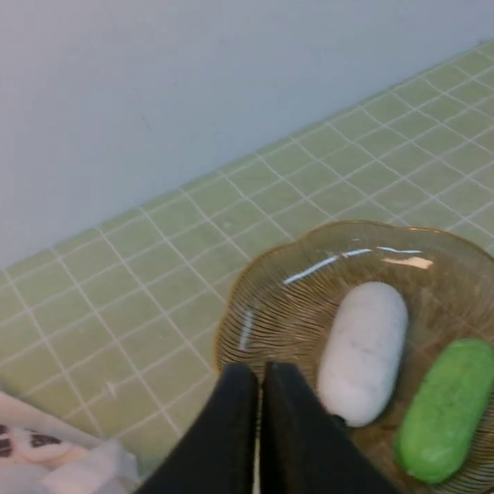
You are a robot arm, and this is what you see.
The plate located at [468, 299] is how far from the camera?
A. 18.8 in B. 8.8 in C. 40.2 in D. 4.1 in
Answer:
A
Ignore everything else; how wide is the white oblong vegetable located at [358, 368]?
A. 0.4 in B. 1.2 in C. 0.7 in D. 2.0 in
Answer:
D
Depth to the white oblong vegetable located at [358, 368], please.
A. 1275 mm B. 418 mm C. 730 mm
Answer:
B
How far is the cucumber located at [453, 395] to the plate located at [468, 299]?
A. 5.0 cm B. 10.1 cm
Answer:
B
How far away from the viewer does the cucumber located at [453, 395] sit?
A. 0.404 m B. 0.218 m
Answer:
A
